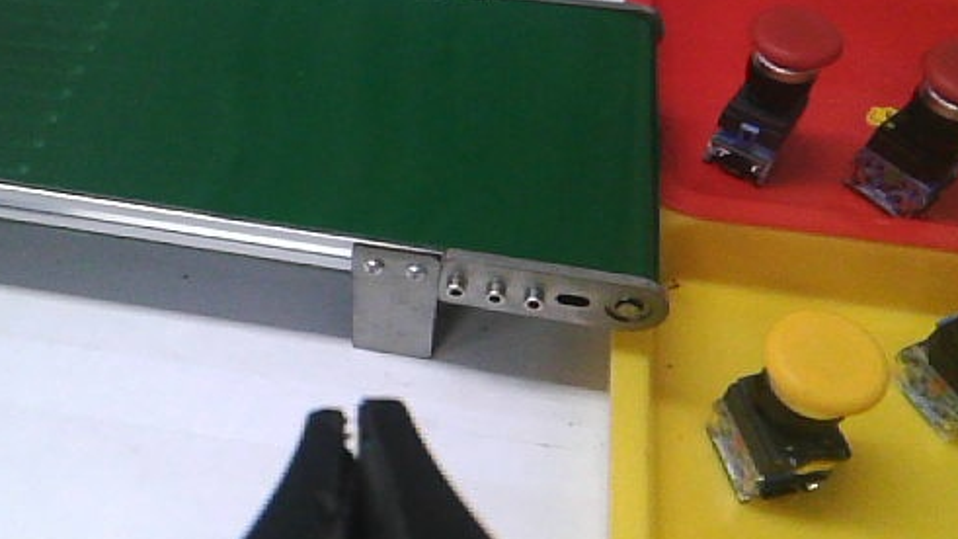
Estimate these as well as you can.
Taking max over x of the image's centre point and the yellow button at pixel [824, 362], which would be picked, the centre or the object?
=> the object
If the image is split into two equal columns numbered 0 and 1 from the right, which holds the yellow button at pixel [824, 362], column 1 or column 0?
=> column 0
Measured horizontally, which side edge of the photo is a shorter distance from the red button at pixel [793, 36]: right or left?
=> right
